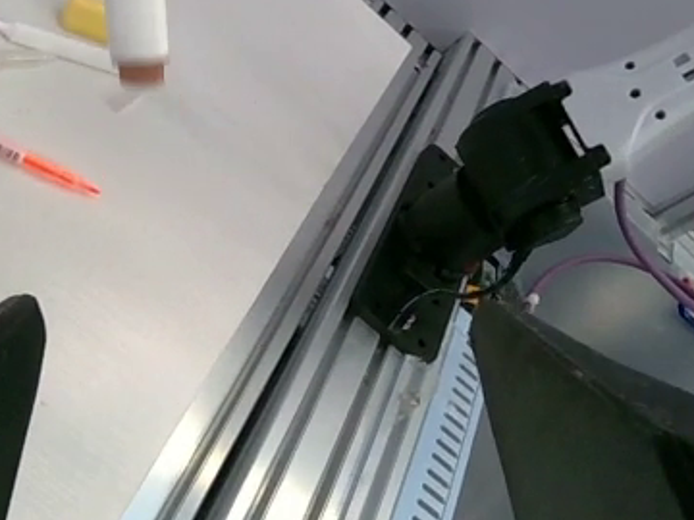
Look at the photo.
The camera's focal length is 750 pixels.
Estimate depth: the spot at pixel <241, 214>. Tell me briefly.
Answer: I'd estimate 0.474 metres.
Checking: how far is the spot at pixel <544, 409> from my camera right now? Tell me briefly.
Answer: The depth is 0.119 metres.
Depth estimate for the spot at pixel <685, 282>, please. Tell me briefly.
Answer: Roughly 0.802 metres.
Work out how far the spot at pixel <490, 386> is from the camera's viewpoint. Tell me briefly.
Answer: About 0.148 metres.
